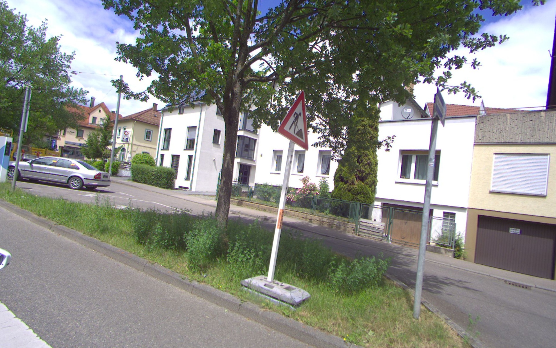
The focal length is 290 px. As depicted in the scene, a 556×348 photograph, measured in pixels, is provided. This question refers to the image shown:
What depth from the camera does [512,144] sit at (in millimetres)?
11744

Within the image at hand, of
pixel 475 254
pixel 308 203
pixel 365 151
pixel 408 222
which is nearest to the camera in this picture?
pixel 365 151

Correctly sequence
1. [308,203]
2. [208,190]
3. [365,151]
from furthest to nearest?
[208,190] → [308,203] → [365,151]

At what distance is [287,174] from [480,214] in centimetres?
1115

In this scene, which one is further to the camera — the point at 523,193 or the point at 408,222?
the point at 408,222

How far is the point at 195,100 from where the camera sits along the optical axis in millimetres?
8086

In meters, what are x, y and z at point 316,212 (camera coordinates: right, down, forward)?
(2.00, 1.59, 15.48)

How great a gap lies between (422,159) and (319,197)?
5.42 metres

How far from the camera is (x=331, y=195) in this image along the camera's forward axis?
17391mm

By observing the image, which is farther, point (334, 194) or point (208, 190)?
point (208, 190)

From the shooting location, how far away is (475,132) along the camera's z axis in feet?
40.9

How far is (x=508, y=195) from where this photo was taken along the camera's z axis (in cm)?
1167

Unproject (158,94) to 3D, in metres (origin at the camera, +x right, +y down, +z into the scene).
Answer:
(-3.08, -2.15, 7.30)

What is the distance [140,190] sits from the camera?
2205 cm

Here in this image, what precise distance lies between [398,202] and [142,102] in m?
12.2

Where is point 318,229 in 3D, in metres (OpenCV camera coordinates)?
(1.79, 2.07, 12.85)

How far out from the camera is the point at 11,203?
23.8 feet

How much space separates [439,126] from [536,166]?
36.2 ft

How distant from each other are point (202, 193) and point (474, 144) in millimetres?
20236

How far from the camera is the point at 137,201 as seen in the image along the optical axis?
13.3 metres

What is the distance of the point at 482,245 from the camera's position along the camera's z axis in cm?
1226

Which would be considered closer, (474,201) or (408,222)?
(474,201)

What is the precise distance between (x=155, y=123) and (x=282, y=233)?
116 ft
